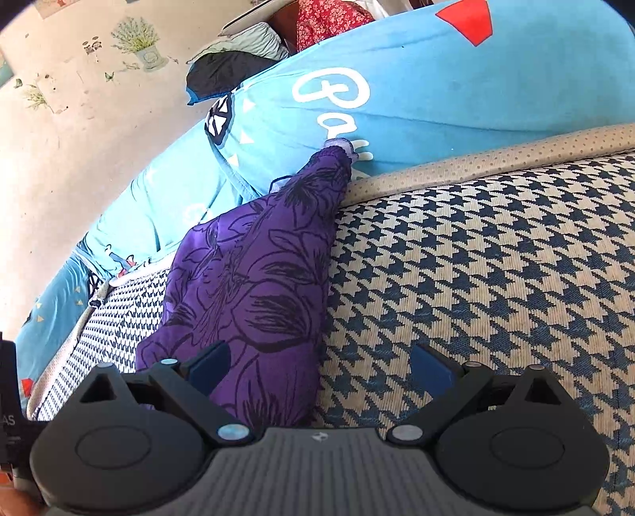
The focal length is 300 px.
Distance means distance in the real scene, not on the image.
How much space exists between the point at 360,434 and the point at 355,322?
0.505ft

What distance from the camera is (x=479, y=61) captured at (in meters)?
0.198

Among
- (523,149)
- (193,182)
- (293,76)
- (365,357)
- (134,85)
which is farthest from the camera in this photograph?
(134,85)

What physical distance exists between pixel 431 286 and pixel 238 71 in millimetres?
1400

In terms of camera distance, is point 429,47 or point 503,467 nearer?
point 503,467

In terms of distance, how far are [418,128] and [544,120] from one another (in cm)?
13.8

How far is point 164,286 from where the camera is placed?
0.463 m

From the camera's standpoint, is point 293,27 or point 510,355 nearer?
point 510,355

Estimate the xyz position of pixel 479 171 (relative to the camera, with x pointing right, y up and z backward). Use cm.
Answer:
(14.9, 9.7, -23.4)

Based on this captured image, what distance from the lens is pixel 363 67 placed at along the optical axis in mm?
249

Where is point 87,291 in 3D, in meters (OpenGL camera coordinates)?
(-0.708, -0.050, -0.696)

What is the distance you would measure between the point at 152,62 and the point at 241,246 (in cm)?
170.9

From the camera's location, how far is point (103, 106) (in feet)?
3.264

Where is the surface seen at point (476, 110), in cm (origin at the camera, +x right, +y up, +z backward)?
(15.4, 16.3, -22.8)

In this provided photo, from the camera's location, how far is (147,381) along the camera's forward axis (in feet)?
0.245

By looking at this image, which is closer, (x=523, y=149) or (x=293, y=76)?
(x=523, y=149)

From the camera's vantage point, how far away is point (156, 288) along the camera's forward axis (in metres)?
0.479

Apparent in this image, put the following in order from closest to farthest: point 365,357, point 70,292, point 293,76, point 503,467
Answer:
point 503,467, point 365,357, point 293,76, point 70,292

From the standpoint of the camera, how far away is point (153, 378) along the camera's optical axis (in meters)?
0.074

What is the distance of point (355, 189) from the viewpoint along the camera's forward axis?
30.6cm

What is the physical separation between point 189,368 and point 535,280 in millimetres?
190

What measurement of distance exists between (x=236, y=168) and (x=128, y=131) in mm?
1274

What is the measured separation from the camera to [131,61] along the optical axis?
104.7 centimetres
